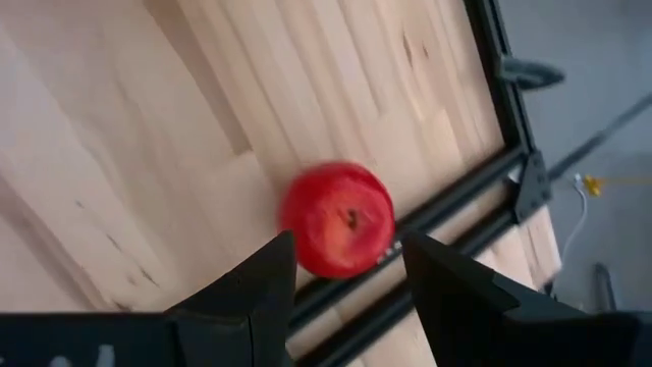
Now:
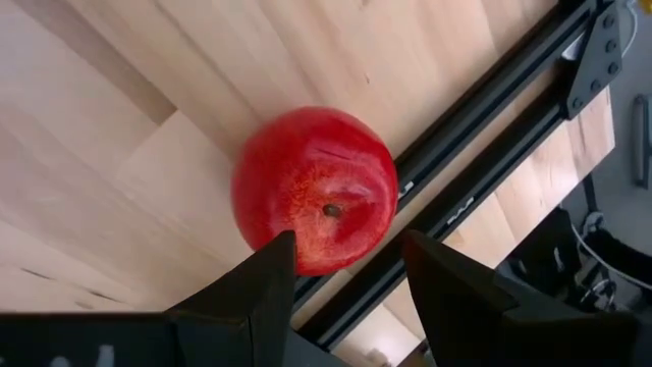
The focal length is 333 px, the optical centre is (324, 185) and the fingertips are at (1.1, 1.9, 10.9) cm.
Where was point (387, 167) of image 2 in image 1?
[388, 203]
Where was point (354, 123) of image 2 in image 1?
[368, 172]
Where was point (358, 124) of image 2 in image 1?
[371, 174]
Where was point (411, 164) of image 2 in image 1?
[401, 228]
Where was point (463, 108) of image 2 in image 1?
[440, 198]
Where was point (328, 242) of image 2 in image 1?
[345, 242]
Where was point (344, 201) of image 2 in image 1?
[359, 217]
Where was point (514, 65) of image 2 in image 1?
[475, 176]
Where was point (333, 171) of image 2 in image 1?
[353, 194]
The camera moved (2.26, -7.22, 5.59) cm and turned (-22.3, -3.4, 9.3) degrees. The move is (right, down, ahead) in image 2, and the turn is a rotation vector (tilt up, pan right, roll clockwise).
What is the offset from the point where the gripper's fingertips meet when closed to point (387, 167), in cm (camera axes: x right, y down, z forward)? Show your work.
In image 1: (388, 203)
Lens distortion: small
Corrected for the turn = (388, 203) rotated by (22.3, 3.4, -9.3) degrees = (405, 55)
Shift in y = 55 - 167 = -112 px
Pixels from centre = 55 - 185 = -130 px
Depth = (focal length * move down - pixels from centre * move ahead) / shift = (333 * (-7.22) - (-130) * 5.59) / (-112) = (-2404.26 - (-726.7)) / (-112) = -1677.56 / (-112) = 15.0 cm
Right of the camera = (x - centre x) * depth / focal length = (387 - 324) * 15.0 / 333 = 2.8 cm
Down from the camera = (y - centre y) * depth / focal length = (167 - 185) * 15.0 / 333 = -0.8 cm
Offset = (right, down, depth) - fingertips = (2.8, -0.8, 15.0) - (1.1, 1.9, 10.9) = (1.7, -2.7, 4.1) cm
Would closing now pinch that exact spot? no
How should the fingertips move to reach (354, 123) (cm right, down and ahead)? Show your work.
In image 1: (368, 172)
Lens distortion: small
Corrected for the turn = (368, 172) rotated by (22.3, 3.4, -9.3) degrees = (380, 23)
Shift in y = 23 - 123 = -100 px
Pixels from centre = 23 - 185 = -162 px
Depth = (focal length * move down - pixels from centre * move ahead) / shift = (333 * (-7.22) - (-162) * 5.59) / (-100) = (-2404.26 - (-905.58)) / (-100) = -1498.68 / (-100) = 15.0 cm
Right of the camera = (x - centre x) * depth / focal length = (354 - 324) * 15.0 / 333 = 1.4 cm
Down from the camera = (y - centre y) * depth / focal length = (123 - 185) * 15.0 / 333 = -2.8 cm
Offset = (right, down, depth) - fingertips = (1.4, -2.8, 15.0) - (1.1, 1.9, 10.9) = (0.3, -4.7, 4.1) cm
Would closing now pinch that exact spot? no
